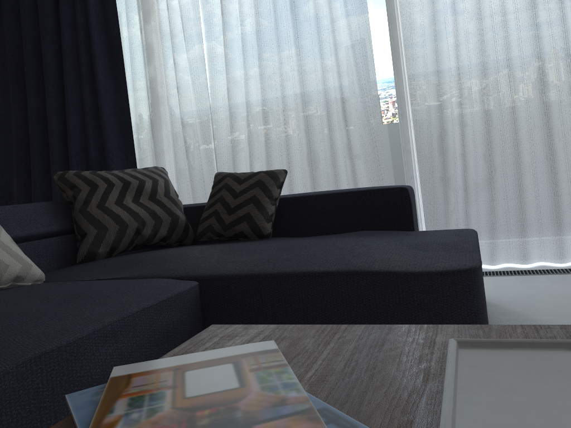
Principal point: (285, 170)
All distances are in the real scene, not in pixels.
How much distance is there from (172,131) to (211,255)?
1708 millimetres

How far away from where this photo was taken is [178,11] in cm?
337

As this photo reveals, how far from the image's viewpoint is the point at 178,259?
1.83m

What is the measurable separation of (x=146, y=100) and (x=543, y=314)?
2770mm

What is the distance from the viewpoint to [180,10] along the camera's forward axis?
130 inches

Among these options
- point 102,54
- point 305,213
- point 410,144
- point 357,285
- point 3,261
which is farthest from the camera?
point 102,54

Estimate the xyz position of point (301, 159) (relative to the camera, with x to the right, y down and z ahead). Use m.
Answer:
(0.10, -0.07, 3.10)

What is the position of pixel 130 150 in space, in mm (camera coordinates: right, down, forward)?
(-1080, -139, 3437)

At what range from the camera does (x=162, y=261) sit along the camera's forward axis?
1.85m

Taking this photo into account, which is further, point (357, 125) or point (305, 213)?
point (357, 125)

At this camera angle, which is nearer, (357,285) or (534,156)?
(357,285)

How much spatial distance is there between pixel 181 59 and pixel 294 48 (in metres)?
0.81

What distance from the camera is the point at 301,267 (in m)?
1.54

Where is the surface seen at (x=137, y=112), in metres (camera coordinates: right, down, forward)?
(-1.04, -0.40, 3.46)

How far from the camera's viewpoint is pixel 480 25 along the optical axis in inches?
103

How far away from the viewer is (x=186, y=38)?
10.9 ft

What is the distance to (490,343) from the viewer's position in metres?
0.61

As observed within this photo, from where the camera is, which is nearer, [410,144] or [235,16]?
[410,144]

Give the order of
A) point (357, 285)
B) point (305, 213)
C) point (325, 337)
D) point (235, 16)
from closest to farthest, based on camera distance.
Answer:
point (325, 337), point (357, 285), point (305, 213), point (235, 16)

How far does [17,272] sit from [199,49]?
204 centimetres

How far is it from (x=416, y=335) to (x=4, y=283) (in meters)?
1.43

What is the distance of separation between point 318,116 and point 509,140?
1088 mm

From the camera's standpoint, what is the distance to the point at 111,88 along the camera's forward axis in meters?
3.49
